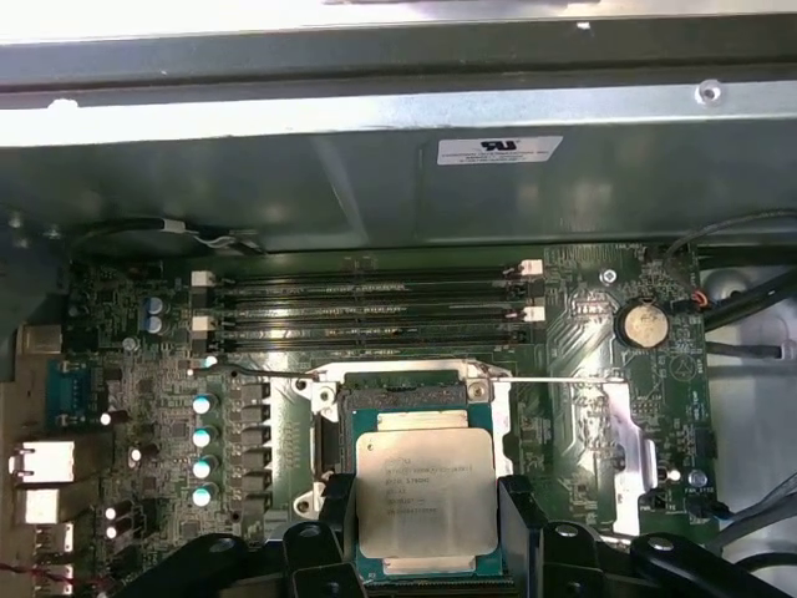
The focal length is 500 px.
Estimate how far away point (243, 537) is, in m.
0.227
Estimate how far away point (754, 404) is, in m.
0.241
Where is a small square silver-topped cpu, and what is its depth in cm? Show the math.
Position in the image: (425, 480)
Edge pixels: (423, 431), (428, 556)
Size in pixels = sqrt((428 - 423)^2 + (556 - 431)^2) = 125 px
Physical size: about 3.8 cm
Distance = focal length * physical size / size in pixels = 500 * 3.8 / 125 = 15.2 cm
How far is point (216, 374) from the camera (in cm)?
23.4
